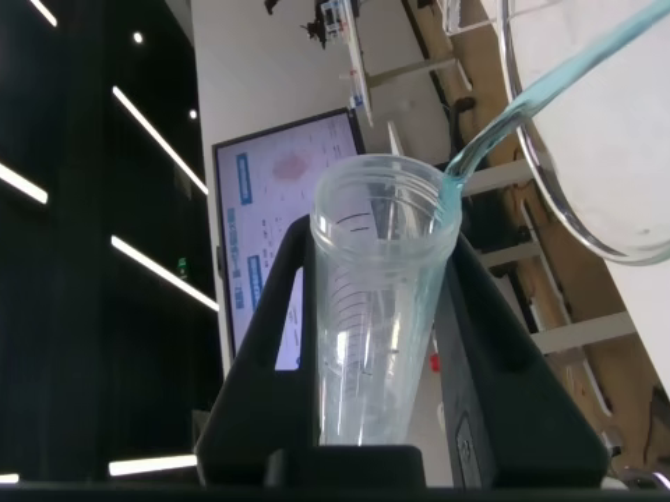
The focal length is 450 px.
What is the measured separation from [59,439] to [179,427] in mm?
1273

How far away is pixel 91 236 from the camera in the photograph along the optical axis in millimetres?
4542

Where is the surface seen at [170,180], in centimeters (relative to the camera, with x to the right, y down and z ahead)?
(-202.8, -87.3, 555.0)

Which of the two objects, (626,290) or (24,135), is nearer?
(626,290)

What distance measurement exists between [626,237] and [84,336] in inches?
188.49

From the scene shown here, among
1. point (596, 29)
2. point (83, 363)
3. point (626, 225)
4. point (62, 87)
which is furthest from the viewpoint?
point (62, 87)

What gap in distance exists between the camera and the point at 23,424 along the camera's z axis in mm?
3648

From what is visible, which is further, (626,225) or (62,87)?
(62,87)

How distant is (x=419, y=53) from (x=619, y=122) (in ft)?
13.644

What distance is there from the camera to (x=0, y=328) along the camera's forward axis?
12.119 ft

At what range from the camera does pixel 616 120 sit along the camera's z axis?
10.07 inches

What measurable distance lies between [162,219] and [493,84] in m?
4.080

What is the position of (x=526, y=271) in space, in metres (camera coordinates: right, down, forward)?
(1.215, 0.128, 2.858)

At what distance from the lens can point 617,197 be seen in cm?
27.5

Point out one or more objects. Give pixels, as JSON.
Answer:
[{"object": "nearly empty tube", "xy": [373, 321]}]

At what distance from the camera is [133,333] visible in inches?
184.16

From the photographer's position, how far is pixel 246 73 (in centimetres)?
402.4

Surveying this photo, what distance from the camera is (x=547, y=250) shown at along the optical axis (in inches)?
94.85
